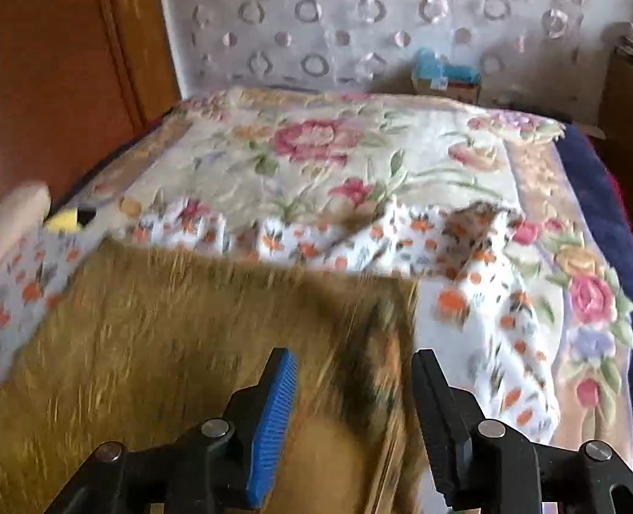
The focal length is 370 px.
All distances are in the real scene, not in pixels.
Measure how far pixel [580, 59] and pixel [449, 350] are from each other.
~1835mm
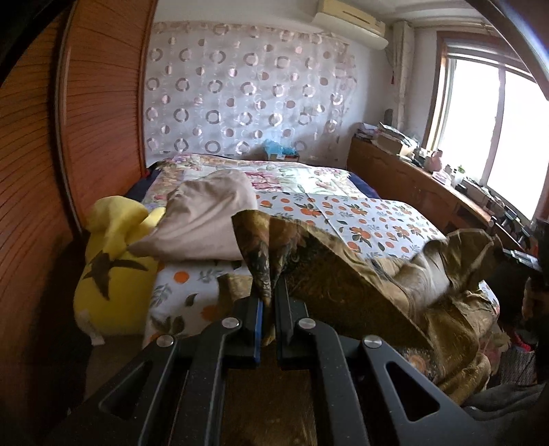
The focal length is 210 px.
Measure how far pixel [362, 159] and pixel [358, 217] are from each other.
~1891mm
